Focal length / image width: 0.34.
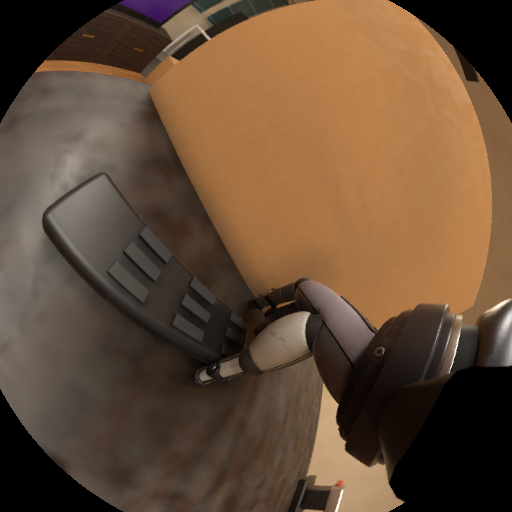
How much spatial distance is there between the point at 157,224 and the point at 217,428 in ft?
0.568

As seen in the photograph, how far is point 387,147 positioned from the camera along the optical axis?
92 mm

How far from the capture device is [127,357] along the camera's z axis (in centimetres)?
6.6

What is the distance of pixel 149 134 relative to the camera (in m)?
0.115

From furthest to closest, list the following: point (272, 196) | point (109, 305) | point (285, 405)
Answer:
point (285, 405) > point (272, 196) > point (109, 305)

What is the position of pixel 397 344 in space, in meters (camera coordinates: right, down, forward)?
(0.037, 0.023, 0.031)

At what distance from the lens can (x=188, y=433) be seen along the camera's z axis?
70 mm

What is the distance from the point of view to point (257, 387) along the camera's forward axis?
0.155 metres

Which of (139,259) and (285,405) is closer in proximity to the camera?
(139,259)

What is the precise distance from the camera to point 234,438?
9.7 centimetres

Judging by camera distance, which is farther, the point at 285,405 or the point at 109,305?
the point at 285,405

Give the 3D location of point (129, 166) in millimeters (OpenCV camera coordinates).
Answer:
(-97, -68, 96)

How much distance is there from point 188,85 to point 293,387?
0.432 m

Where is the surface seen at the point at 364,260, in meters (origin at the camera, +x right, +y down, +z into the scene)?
(0.104, 0.004, 0.144)

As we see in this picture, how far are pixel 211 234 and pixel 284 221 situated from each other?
73 mm

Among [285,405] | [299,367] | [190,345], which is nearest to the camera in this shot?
[190,345]

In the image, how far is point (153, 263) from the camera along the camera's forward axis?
3.23 inches

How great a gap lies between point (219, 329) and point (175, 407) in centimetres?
6.8

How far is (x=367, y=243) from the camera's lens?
0.445 feet

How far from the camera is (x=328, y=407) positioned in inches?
65.95

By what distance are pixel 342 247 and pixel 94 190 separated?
0.612 feet

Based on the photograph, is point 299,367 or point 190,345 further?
point 299,367

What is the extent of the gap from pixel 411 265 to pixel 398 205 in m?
0.067
